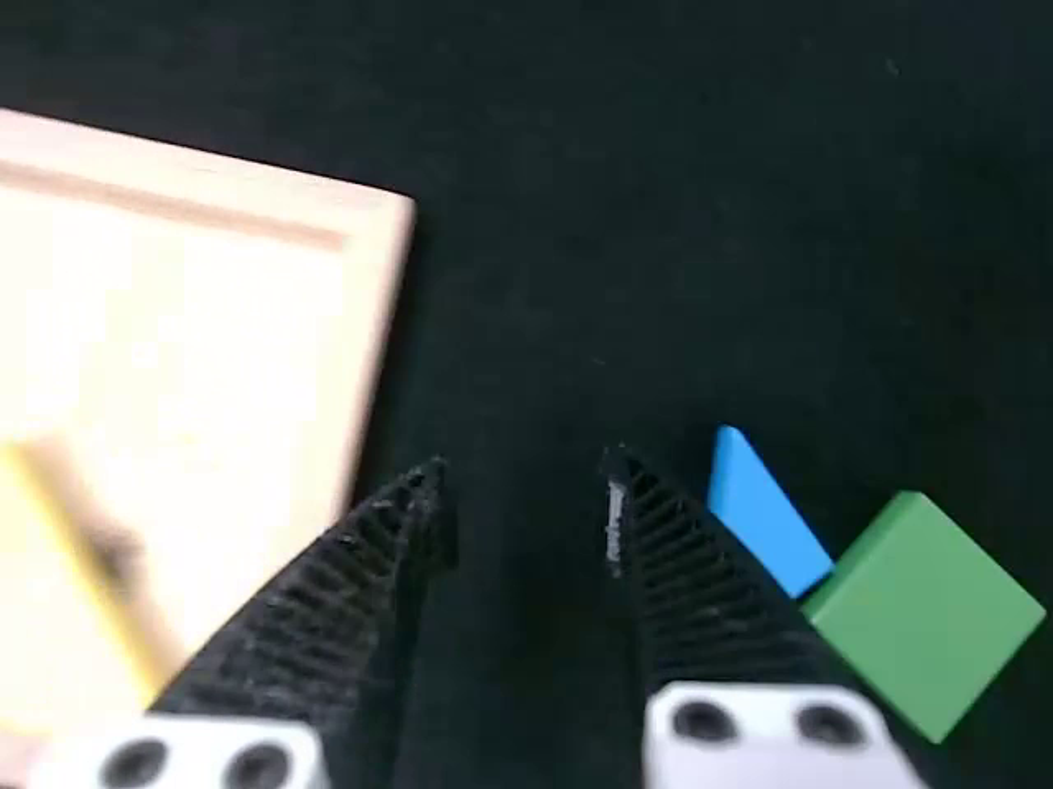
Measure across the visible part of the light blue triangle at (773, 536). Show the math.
Physical span ≈ 3.2 cm
Opposite edges: (712, 451), (808, 585)
Apparent span = √((808 - 712)² + (585 - 451)²) = 165 px
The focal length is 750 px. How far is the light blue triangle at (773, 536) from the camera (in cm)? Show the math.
Distance = focal length · physical span / apparent span = 750 · 3.2 / 165 = 14.5 cm
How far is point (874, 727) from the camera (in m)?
0.08
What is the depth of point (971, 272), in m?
0.16
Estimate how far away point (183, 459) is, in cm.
15.0
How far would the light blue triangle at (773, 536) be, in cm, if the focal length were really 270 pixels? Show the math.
Distance = focal length · physical span / apparent span = 270 · 3.2 / 165 = 5.2 cm
